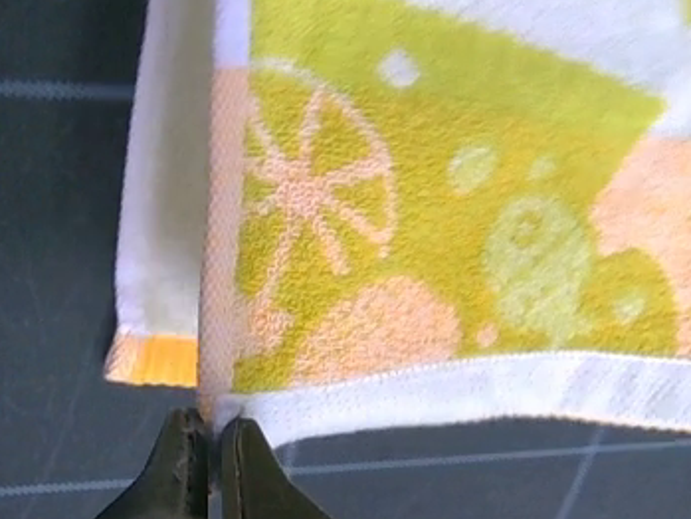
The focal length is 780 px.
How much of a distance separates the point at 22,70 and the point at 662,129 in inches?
5.47

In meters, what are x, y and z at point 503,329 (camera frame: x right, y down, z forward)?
(0.034, 0.016, 0.175)

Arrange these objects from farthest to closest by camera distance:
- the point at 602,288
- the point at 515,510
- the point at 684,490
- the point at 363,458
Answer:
the point at 684,490 > the point at 515,510 > the point at 363,458 > the point at 602,288

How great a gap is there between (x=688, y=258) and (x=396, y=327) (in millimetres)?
80

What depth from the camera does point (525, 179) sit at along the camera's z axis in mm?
172

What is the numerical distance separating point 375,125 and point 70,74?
2.45 inches

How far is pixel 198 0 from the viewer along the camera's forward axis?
5.88 inches

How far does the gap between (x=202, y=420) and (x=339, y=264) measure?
0.040 meters

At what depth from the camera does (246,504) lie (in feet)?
0.307

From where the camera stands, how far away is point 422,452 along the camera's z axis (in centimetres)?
23.8

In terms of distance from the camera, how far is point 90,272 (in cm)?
17.6

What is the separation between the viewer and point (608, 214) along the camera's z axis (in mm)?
184

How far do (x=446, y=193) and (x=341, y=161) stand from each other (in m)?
0.025

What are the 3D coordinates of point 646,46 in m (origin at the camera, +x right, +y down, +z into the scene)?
(0.063, -0.044, 0.179)

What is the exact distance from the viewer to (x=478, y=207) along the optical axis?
0.167m

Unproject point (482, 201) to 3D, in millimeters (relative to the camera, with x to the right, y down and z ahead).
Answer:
(27, -12, 167)

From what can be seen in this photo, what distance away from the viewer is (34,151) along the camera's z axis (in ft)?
0.522

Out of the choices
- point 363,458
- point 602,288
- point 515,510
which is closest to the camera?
point 602,288

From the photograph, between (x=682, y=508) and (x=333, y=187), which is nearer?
(x=333, y=187)

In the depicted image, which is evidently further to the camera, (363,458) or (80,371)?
(363,458)

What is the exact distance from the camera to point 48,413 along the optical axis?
0.188 m

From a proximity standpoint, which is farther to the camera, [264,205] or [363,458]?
[363,458]

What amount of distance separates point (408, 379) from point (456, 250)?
0.028 meters
